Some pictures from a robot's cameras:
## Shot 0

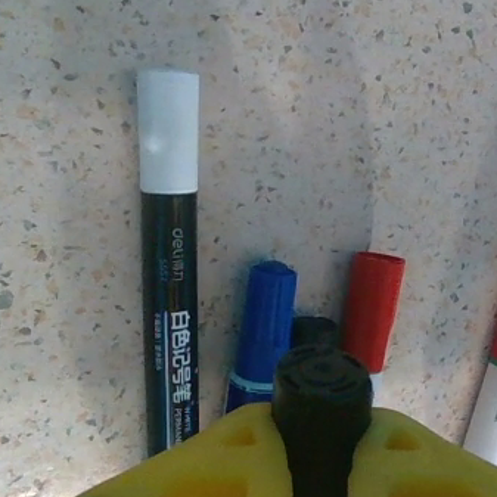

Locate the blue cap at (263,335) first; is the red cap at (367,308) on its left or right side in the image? Right.
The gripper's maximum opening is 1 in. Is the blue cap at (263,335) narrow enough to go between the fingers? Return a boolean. True
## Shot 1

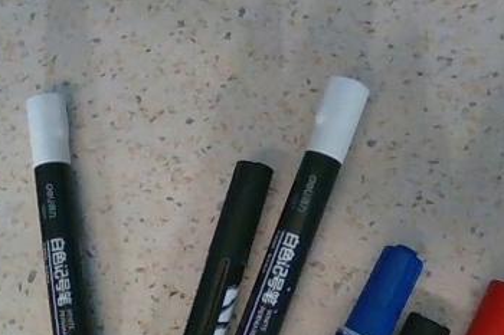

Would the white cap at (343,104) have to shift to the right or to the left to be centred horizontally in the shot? Left.
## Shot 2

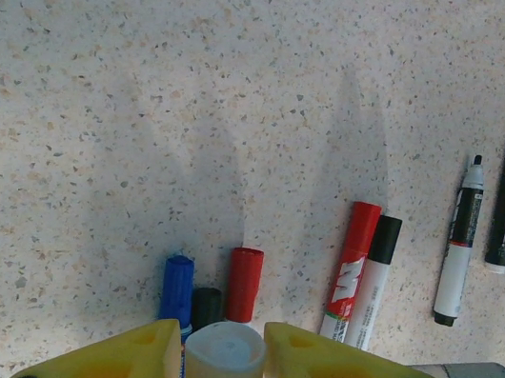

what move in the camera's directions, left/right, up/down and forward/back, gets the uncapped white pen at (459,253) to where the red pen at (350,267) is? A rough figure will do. 4 in to the left, 0 in down and 2 in back.
